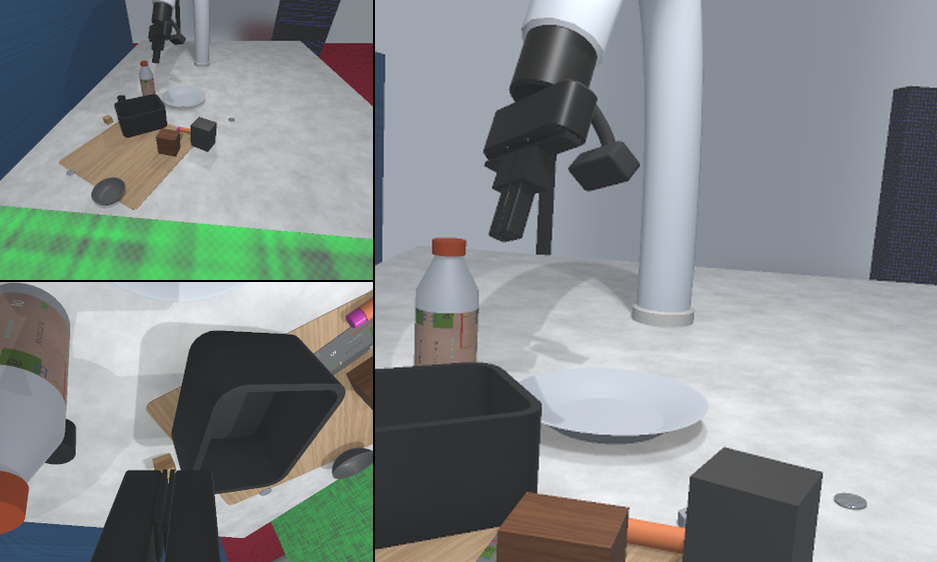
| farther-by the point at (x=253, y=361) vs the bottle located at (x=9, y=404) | 104 mm |
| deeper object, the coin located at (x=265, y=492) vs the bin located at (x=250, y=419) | The coin |
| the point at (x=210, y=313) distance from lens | 243 mm |
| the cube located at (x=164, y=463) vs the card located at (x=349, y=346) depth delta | 58 mm |
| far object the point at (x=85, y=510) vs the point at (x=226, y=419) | The point at (x=85, y=510) |
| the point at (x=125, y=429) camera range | 324 mm |
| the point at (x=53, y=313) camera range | 192 mm |
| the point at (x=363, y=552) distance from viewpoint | 672 mm |
